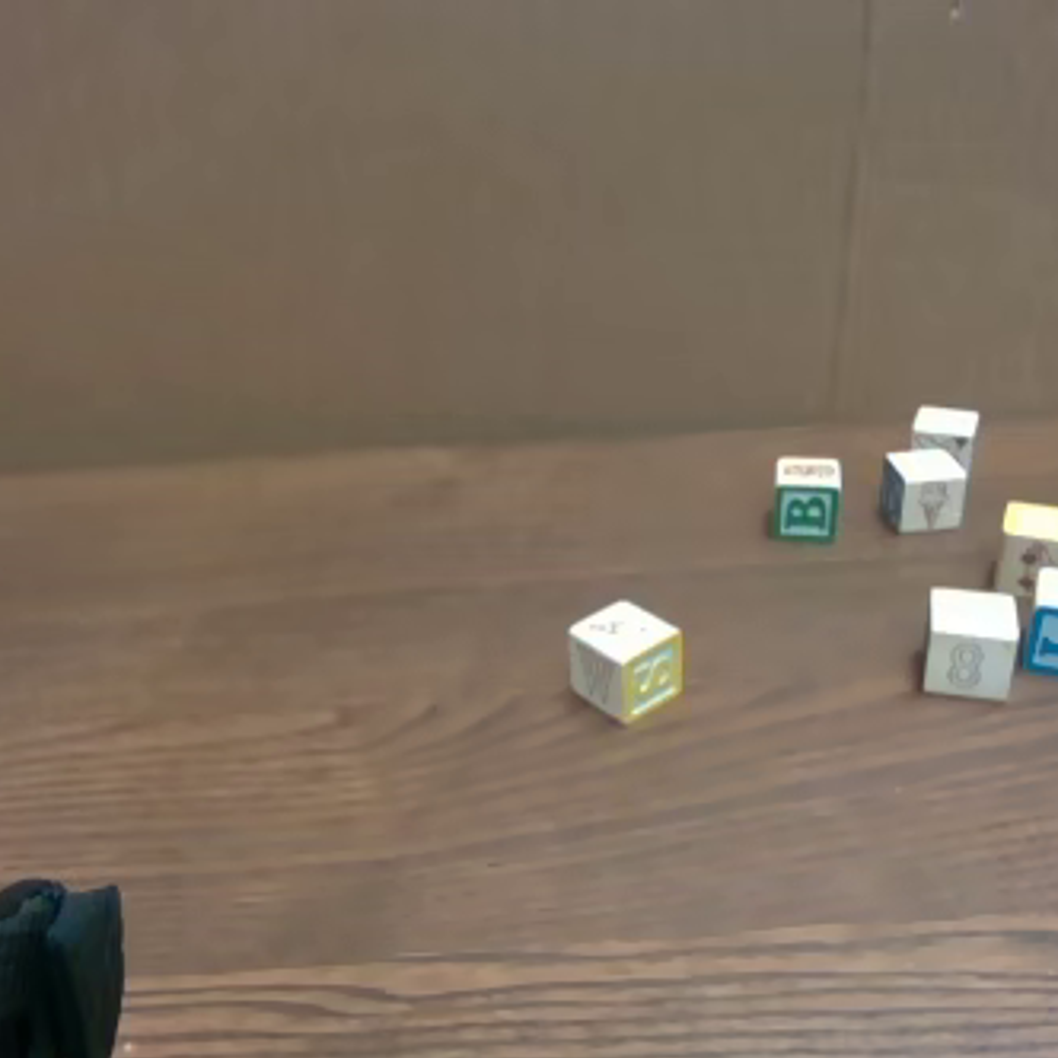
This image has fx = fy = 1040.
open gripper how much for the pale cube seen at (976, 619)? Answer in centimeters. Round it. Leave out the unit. 3
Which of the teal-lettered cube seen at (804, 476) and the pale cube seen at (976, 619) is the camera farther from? teal-lettered cube
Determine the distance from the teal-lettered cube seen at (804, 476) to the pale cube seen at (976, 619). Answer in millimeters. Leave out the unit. 131
